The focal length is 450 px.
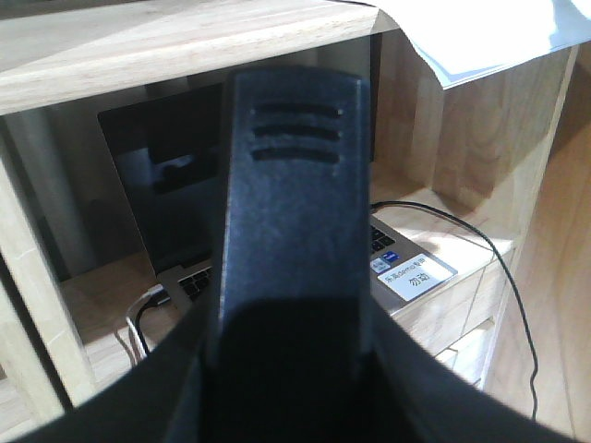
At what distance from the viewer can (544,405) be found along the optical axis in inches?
30.47

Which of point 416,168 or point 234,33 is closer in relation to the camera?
point 234,33

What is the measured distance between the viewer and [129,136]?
0.546m

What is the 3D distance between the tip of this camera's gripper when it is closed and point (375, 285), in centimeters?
46.0

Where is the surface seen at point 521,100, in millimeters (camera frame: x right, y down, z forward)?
(300, -129, 578)

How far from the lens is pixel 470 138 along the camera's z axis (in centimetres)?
66.4

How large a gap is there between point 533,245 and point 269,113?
69.5 cm

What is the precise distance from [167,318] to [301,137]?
0.492 metres

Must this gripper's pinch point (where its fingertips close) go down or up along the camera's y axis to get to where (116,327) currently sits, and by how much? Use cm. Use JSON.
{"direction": "down", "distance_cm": 11.6}

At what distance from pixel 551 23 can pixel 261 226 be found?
1.312ft

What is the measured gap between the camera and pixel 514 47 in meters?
0.345

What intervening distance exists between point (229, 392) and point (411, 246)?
575 millimetres

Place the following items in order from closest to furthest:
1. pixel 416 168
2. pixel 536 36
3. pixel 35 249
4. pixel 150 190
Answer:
pixel 35 249, pixel 536 36, pixel 150 190, pixel 416 168

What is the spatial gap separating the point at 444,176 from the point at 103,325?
0.543 meters

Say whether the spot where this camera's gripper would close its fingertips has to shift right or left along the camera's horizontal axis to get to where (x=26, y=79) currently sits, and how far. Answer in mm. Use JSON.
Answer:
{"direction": "left", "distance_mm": 128}

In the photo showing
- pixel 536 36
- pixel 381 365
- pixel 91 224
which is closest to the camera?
pixel 381 365

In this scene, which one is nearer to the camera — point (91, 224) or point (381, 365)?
point (381, 365)

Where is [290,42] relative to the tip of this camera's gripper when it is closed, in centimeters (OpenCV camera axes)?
(0.4, -13.5, 17.9)

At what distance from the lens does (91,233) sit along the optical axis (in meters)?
0.662

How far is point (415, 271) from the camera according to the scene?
578 mm

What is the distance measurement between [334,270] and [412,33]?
0.923 ft

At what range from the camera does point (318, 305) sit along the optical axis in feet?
0.276

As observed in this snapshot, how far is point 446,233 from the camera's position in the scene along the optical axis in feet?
2.170

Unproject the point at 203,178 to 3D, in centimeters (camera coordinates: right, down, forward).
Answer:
(-10.6, -3.1, 60.3)

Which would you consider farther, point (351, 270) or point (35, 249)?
point (35, 249)

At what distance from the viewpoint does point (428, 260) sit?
596mm

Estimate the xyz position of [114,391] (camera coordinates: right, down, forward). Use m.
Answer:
(-0.026, 0.029, 0.070)
